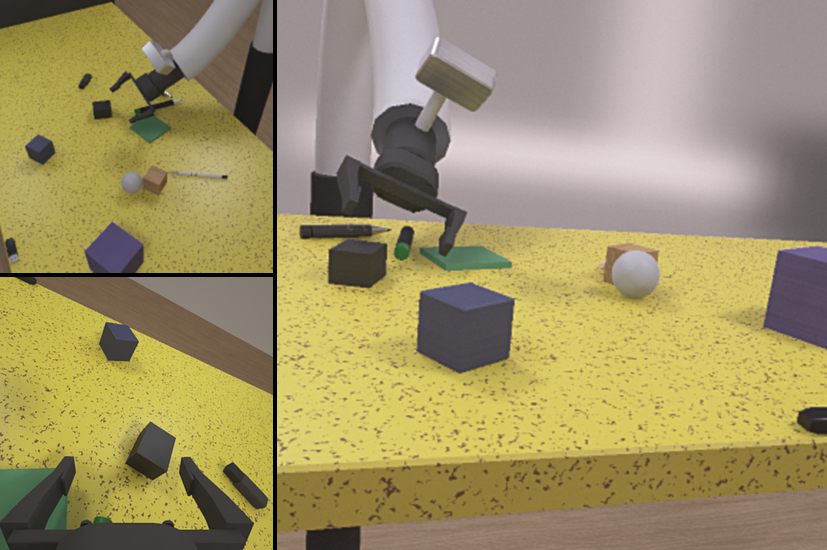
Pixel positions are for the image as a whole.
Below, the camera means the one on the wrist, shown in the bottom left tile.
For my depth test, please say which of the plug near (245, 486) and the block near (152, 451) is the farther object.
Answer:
The plug
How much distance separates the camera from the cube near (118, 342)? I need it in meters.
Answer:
0.236 meters
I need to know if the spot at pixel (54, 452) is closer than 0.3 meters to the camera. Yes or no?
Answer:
Yes
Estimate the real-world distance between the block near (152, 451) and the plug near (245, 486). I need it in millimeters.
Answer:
130 millimeters
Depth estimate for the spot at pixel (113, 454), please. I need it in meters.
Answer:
0.173 meters
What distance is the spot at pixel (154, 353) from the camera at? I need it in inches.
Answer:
13.0 inches
